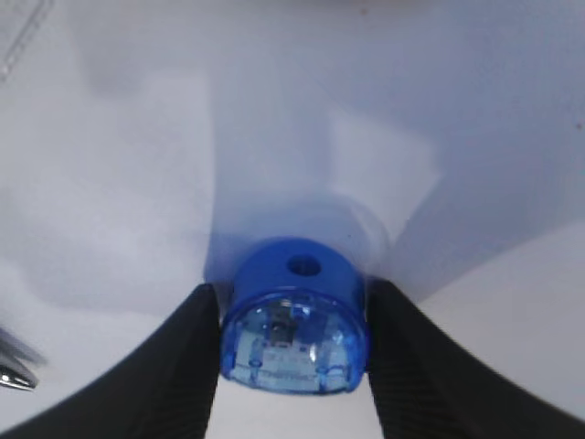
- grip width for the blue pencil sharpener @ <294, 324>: 33 mm
